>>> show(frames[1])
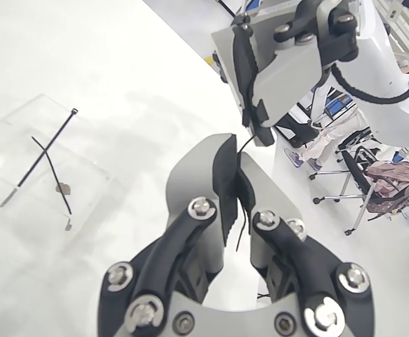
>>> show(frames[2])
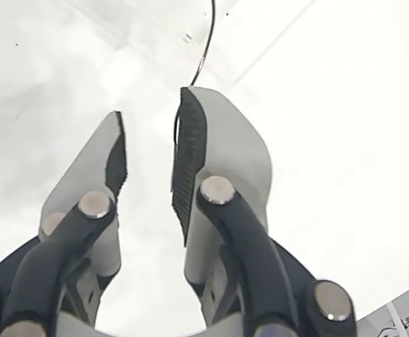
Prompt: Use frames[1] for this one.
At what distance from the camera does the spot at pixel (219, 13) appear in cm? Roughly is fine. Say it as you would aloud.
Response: Four hundred thirty-two centimetres

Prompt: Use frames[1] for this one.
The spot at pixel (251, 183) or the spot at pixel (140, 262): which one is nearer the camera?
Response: The spot at pixel (140, 262)

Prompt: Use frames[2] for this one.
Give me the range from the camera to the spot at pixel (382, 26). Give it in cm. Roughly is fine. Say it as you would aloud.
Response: Twenty-two centimetres

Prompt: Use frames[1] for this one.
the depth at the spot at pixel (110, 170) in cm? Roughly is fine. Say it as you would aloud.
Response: Twenty-eight centimetres

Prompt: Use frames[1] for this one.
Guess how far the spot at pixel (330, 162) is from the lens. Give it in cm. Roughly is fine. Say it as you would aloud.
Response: Three hundred centimetres

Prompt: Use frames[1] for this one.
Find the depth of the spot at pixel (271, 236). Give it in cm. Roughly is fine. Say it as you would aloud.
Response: Eight centimetres

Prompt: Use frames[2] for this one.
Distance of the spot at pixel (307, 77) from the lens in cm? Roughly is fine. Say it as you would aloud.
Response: Twenty-two centimetres

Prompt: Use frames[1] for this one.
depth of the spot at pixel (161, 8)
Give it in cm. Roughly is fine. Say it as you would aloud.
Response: Two hundred sixty-two centimetres

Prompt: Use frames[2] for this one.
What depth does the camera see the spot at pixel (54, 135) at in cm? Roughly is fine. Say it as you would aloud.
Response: Eighteen centimetres

